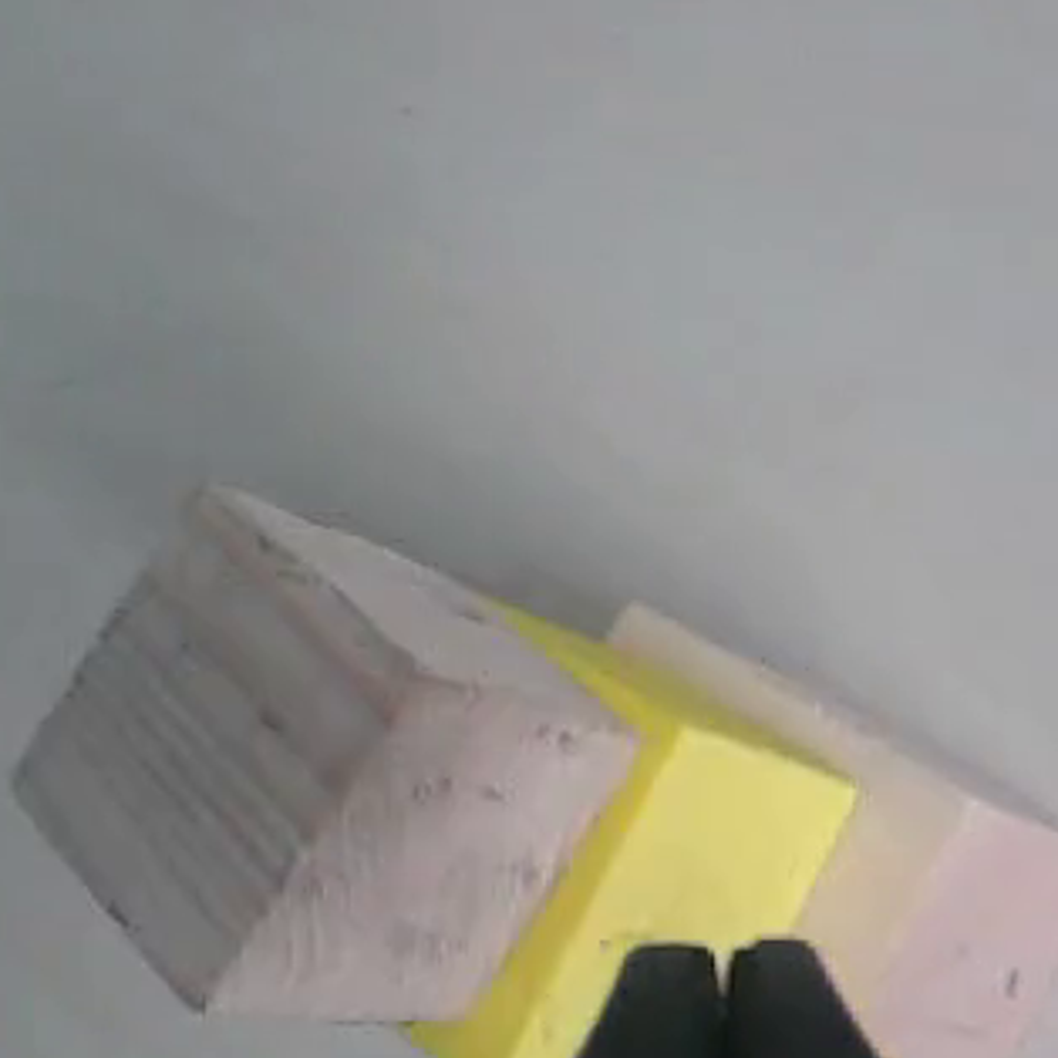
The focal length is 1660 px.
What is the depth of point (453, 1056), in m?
0.237
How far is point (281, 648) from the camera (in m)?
0.202
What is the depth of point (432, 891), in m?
0.212
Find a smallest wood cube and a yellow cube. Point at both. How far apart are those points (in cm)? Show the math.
Smallest wood cube: at (315, 773), depth ≈ 19.4 cm
Yellow cube: at (712, 840), depth ≈ 24.7 cm
Difference across the image ≈ 4.9 cm
Depth difference = 24.7 - 19.4 = 5.3 cm
Straight-line distance = √(difference across the image² + depth difference²) = √(4.9² + 5.3²) = 7.2 cm
